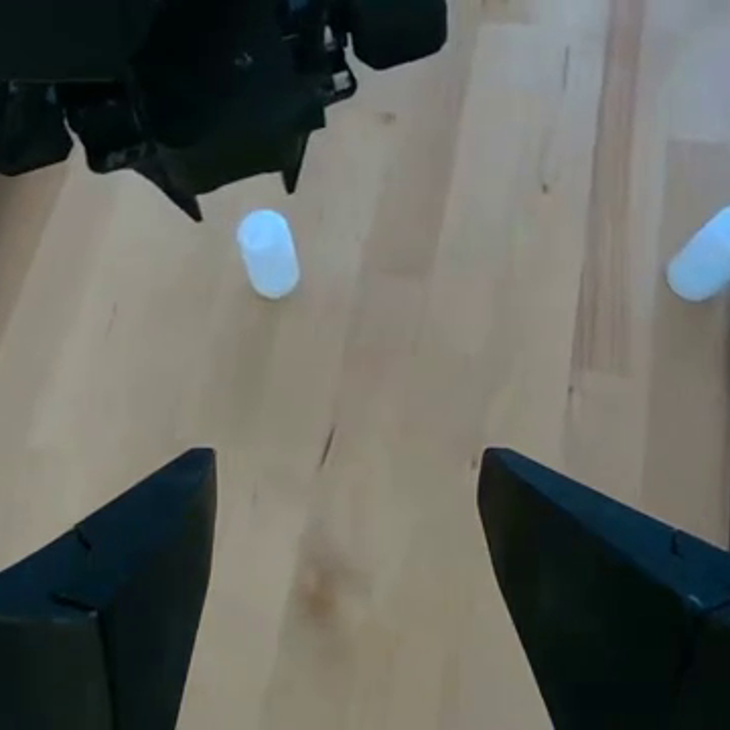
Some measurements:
- lateral gap from the fingertips to the small bottle at (264,234): 2.4 centimeters to the left
- forward distance from the jaw tips along the tool axis to the small bottle at (264,234): 29.7 centimeters
